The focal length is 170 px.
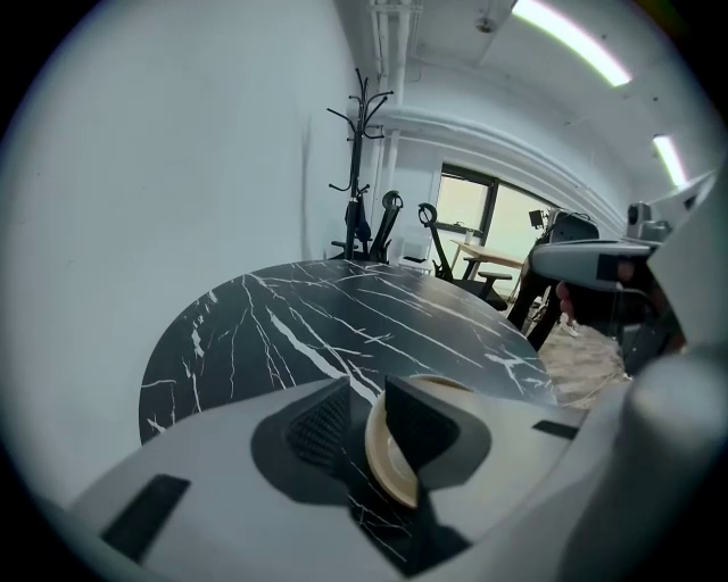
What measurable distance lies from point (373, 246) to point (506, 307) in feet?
3.972

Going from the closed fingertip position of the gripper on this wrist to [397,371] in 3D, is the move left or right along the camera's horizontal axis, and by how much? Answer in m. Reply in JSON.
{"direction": "right", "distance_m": 0.040}

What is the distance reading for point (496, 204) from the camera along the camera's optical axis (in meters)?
2.059

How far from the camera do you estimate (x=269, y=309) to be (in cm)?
32.7

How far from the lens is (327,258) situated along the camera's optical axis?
1638 mm

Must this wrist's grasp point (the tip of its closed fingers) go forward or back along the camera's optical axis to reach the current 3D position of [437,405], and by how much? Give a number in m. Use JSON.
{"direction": "back", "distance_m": 0.044}

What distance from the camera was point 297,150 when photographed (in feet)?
2.518

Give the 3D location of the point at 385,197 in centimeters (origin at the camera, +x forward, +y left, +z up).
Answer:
(134.2, -18.0, 81.0)

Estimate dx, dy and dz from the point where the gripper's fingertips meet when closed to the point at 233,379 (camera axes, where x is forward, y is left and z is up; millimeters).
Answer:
(66, 177, -61)

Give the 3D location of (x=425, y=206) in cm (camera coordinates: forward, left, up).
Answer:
(117.9, -47.2, 65.3)

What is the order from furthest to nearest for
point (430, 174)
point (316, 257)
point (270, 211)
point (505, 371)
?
point (430, 174) → point (316, 257) → point (270, 211) → point (505, 371)

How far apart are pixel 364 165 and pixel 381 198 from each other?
1.570 feet

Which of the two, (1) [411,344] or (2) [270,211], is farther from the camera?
(2) [270,211]

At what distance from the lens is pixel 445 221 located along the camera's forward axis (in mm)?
2290

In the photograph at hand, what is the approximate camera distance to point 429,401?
7.0 cm

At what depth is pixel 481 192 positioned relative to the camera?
2.047 m

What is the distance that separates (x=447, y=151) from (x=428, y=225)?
1572mm

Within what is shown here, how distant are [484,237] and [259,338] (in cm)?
301.5

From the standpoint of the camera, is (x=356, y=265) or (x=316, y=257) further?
(x=316, y=257)

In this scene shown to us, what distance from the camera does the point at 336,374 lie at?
212 mm

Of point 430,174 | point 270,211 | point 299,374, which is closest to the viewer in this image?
point 299,374

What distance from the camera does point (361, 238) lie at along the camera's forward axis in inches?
42.72

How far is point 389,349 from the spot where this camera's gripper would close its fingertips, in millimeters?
165

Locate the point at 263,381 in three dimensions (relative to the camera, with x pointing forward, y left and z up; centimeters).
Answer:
(18.5, 12.8, -11.4)

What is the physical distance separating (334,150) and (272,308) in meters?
1.572

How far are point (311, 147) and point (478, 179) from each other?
7.687ft

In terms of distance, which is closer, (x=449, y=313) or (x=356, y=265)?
(x=449, y=313)
